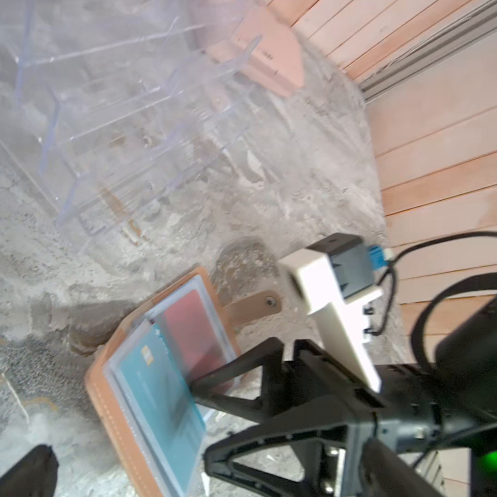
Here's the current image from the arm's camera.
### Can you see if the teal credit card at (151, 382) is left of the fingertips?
Yes

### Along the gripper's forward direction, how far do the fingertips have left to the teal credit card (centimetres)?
8.5 centimetres

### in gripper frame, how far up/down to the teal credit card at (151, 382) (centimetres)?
Down 5.5 centimetres

